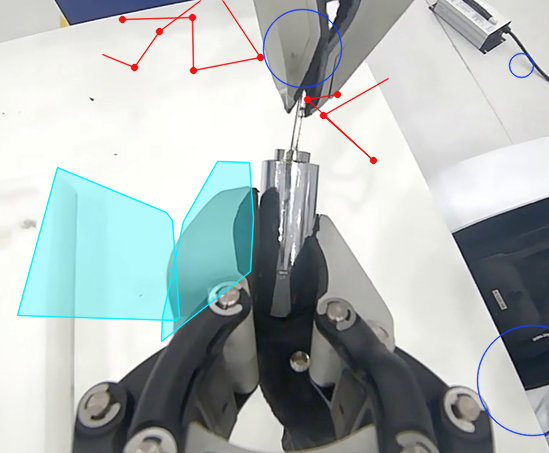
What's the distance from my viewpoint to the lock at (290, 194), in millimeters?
110 mm

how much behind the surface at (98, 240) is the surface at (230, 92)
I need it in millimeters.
67 mm

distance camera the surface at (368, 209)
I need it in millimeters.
390 mm

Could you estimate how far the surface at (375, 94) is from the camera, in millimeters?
446 mm

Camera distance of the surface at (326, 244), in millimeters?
110 mm

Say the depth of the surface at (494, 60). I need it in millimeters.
1254 mm

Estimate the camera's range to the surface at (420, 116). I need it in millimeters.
1169 mm

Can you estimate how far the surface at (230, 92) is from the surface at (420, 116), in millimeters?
927 mm

